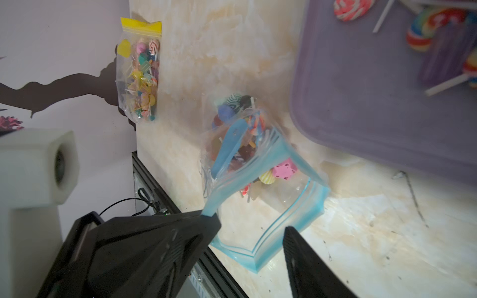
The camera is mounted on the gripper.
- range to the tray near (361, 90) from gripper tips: 5.1 inches
